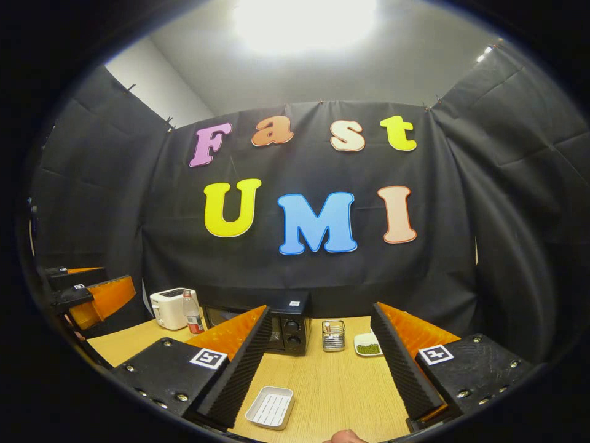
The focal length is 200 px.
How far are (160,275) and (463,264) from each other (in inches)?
61.82

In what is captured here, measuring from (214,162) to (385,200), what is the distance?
957 mm

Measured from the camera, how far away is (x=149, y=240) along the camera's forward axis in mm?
972

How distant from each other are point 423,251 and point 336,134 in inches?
31.91

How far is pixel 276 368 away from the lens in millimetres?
408

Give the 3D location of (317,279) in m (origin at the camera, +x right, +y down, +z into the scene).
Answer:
(0.093, 0.284, 0.813)

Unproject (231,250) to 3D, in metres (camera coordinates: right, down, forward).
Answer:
(-0.310, 0.154, 0.911)

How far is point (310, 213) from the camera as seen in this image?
2.870 ft

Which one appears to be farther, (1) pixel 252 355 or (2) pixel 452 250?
(2) pixel 452 250

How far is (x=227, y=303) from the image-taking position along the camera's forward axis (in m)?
0.553

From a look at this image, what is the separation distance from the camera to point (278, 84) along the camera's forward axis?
5.339 feet

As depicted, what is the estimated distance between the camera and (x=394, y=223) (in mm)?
795

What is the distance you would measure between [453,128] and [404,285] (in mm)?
1004

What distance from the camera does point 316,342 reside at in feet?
1.838

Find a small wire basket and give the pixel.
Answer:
[333,336]

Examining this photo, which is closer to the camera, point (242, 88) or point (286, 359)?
point (286, 359)

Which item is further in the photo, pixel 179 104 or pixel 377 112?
pixel 179 104

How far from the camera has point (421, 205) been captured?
2.570 feet

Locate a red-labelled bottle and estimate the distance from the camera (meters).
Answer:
[190, 314], 0.541 meters

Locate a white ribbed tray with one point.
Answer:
(270, 407)
